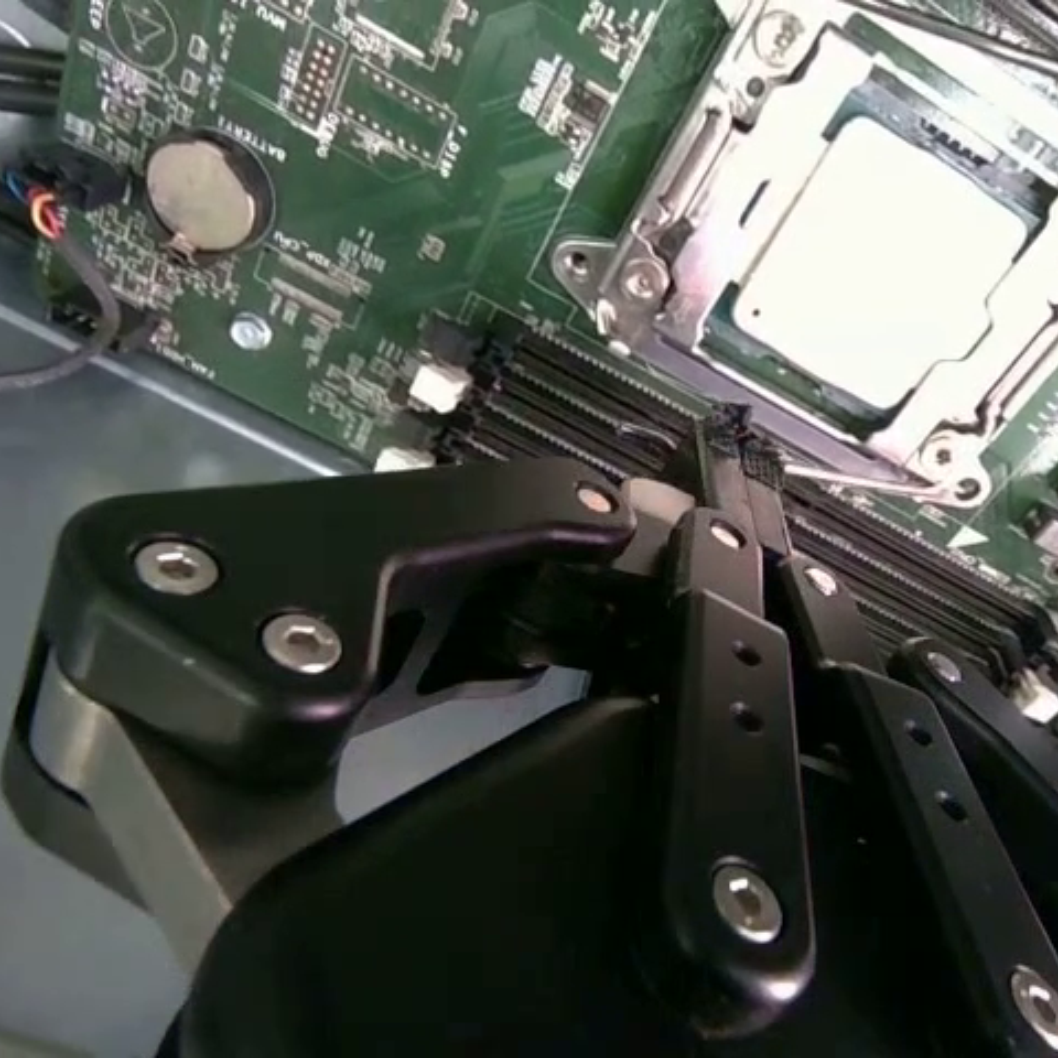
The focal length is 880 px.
Question: Could you tell me the width of the round coin battery? Measure in millimetres. Reply in plain English.
Answer: The round coin battery is roughly 24 mm across.

Question: How far is the round coin battery from where the picture was taken? Measure in millimetres. Reply in plain English.
Answer: The camera is separated from the round coin battery by 159 mm.

Question: Say the depth of the cpu cover. Measure in millimetres. Reply in plain English.
Answer: The cpu cover sits 156 mm from the camera.

